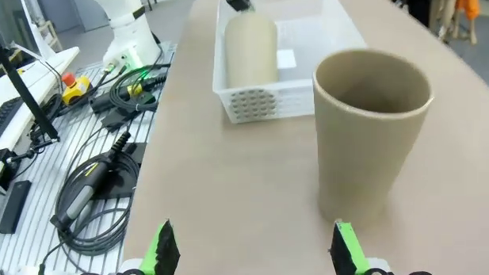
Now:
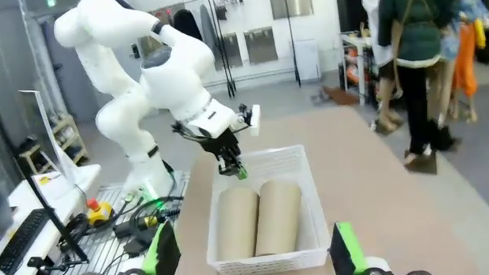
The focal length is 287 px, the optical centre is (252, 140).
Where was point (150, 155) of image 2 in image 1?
[135, 17]
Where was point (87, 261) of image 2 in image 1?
[58, 140]
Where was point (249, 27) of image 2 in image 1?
out of view
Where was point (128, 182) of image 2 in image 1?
[109, 51]
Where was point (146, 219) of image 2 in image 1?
[128, 88]
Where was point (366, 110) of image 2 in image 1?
hidden
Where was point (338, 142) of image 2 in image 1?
[354, 6]
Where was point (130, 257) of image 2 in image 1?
[109, 131]
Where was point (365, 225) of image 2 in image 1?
hidden
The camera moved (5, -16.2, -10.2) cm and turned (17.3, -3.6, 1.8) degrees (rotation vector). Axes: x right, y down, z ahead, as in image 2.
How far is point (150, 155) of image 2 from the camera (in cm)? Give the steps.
Same point in image 1: (135, 17)
Lens distortion: too large to triangulate
Estimated depth ≈ 93.6 cm
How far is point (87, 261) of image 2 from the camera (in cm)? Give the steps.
Same point in image 1: (58, 140)
Lens distortion: too large to triangulate
Estimated depth ≈ 66.8 cm
